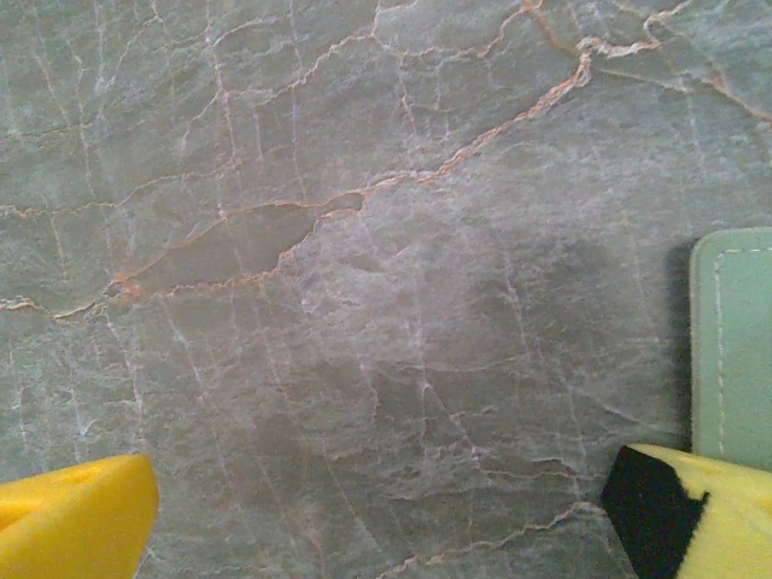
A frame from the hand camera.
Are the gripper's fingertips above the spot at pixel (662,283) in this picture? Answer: No.
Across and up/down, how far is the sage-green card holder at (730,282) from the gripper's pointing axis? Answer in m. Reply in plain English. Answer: Aligning the claw with the sage-green card holder at (730,282) in the gripper frame takes 0.063 m right and 0.036 m up.
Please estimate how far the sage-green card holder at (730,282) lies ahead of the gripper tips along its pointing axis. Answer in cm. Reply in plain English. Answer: Counting only the direction the gripper points, the sage-green card holder at (730,282) is ahead of the jaw tips by 1.0 cm.
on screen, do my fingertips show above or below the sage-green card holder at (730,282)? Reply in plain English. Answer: The fingertips appear below the sage-green card holder at (730,282) in the picture.
